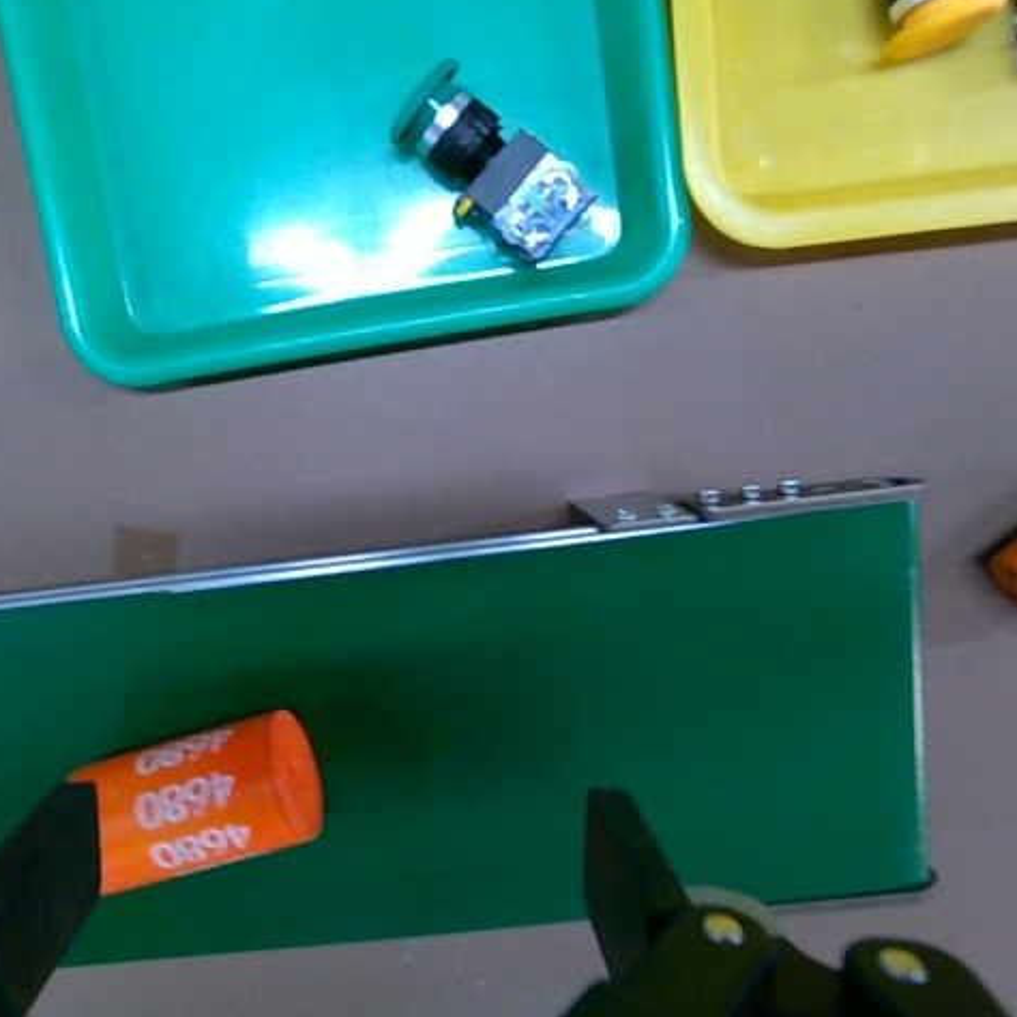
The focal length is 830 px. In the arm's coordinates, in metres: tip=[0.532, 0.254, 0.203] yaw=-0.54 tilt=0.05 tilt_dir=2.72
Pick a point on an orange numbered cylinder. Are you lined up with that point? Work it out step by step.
Orange numbered cylinder: at (196, 803)
Where the gripper would land: (390, 625)
Offset right in the picture ≈ -0.063 m
Offset up in the picture ≈ -0.052 m
Picture right, in the arm's axes = (cos(yaw), sin(yaw)) = (cos(-0.54), sin(-0.54)) = (0.858, -0.514)
Picture up, in the arm's axes = (-sin(yaw), cos(yaw)) = (0.514, 0.858)
Move = offset right × picture right + offset up × picture up = -0.063 × (0.858, -0.514) + (-0.052) × (0.514, 0.858) = (-0.081, -0.012) m
Target = tip + move = (0.532, 0.254) + (-0.081, -0.012) = (0.451, 0.242) m
Length of the move = √((-0.081)² + (-0.012)²) = 0.082 m
Lined up (within 0.02 m)? 0.082 ≥ 0.02, so no
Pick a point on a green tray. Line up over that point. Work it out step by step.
Green tray: at (239, 224)
Where the gripper would land: (390, 625)
Offset right in the picture ≈ -0.065 m
Offset up in the picture ≈ 0.156 m
Picture right, in the arm's axes = (cos(yaw), sin(yaw)) = (cos(-0.54), sin(-0.54)) = (0.858, -0.514)
Picture up, in the arm's axes = (-sin(yaw), cos(yaw)) = (0.514, 0.858)
Move = offset right × picture right + offset up × picture up = -0.065 × (0.858, -0.514) + 0.156 × (0.514, 0.858) = (0.024, 0.167) m
Target = tip + move = (0.532, 0.254) + (0.024, 0.167) = (0.556, 0.421) m
Length of the move = √(0.024² + 0.167²) = 0.169 m
Already lined up (within 0.02 m)? 0.169 ≥ 0.02, so no
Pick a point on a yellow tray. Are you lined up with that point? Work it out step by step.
Yellow tray: at (820, 140)
Where the gripper would land: (390, 625)
Offset right in the picture ≈ 0.173 m
Offset up in the picture ≈ 0.184 m
Picture right, in the arm's axes = (cos(yaw), sin(yaw)) = (cos(-0.54), sin(-0.54)) = (0.858, -0.514)
Picture up, in the arm's axes = (-sin(yaw), cos(yaw)) = (0.514, 0.858)
Move = offset right × picture right + offset up × picture up = 0.173 × (0.858, -0.514) + 0.184 × (0.514, 0.858) = (0.243, 0.069) m
Target = tip + move = (0.532, 0.254) + (0.243, 0.069) = (0.775, 0.323) m
Length of the move = √(0.243² + 0.069²) = 0.253 m
Lined up (within 0.02 m)? 0.253 ≥ 0.02, so no
